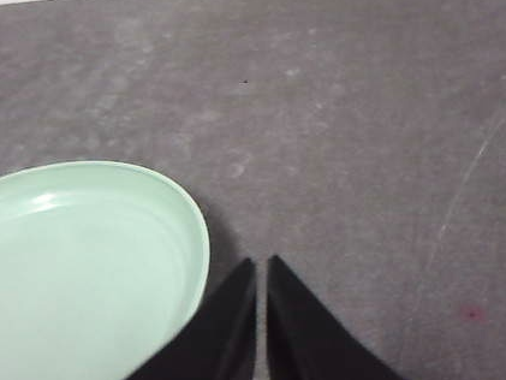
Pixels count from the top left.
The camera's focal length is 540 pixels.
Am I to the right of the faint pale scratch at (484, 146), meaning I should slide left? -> no
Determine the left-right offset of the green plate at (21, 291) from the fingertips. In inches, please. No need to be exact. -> It's 5 inches left.
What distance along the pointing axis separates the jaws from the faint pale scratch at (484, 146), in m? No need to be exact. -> I'd say 0.22 meters.
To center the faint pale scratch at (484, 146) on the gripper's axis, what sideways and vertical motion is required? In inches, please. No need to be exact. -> It's 6 inches right and 2 inches down in the gripper's frame.
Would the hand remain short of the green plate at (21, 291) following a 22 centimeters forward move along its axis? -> no
